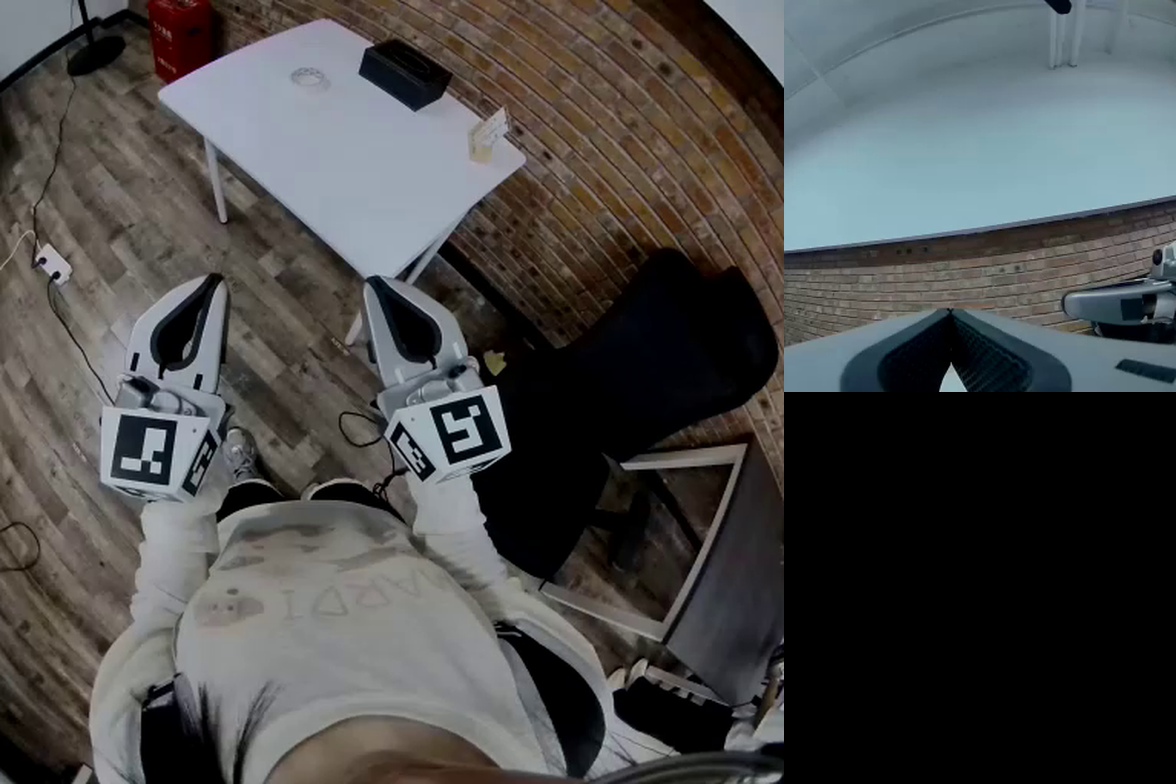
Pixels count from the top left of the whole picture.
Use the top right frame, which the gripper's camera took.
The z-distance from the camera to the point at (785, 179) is 59.8 inches.
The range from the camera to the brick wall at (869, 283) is 42.5 inches.
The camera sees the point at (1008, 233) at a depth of 44.8 inches.
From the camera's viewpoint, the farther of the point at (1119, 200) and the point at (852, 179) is the point at (852, 179).
